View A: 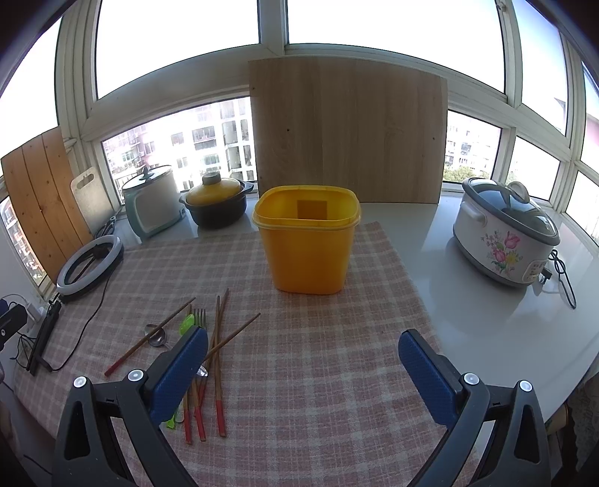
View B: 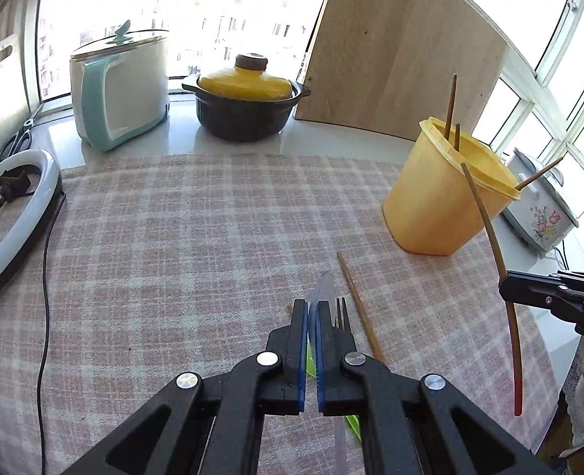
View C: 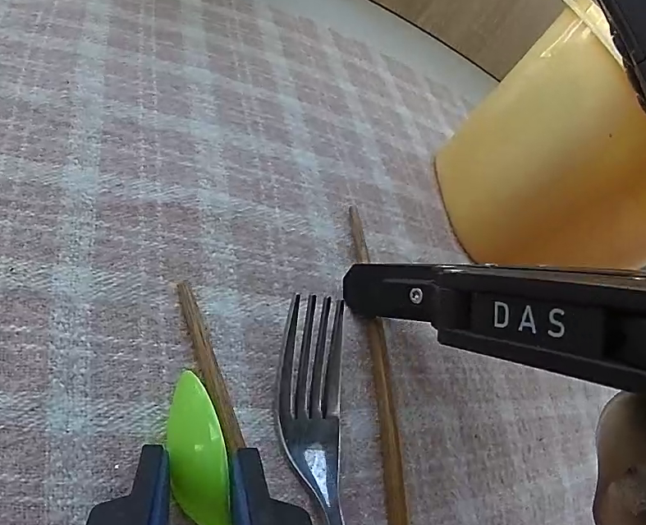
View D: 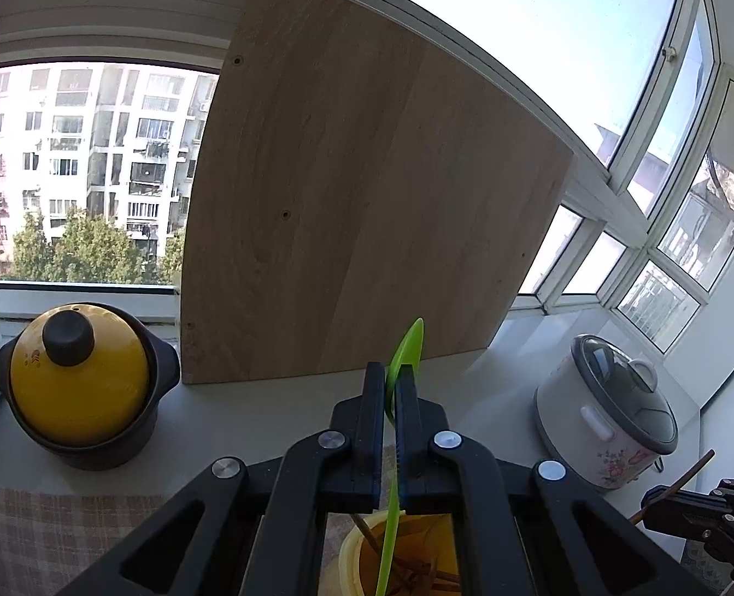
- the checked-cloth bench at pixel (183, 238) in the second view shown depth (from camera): 9.3 inches.
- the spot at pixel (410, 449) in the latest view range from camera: 3.0 inches.
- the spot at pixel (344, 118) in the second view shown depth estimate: 18.8 inches.
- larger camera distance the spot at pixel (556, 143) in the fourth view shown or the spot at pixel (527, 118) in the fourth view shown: The spot at pixel (556, 143) in the fourth view shown.
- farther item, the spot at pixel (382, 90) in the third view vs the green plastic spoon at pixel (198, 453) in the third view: The spot at pixel (382, 90) in the third view.
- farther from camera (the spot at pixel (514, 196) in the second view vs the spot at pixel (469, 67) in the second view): The spot at pixel (469, 67) in the second view.
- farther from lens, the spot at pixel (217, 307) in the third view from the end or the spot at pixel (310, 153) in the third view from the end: The spot at pixel (310, 153) in the third view from the end.
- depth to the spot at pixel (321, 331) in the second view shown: 3.7 inches.
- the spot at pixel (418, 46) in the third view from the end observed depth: 14.8 inches.
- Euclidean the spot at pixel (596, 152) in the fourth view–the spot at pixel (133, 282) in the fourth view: 39.9 inches.
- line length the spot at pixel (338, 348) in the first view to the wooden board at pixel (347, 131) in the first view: 19.9 inches.
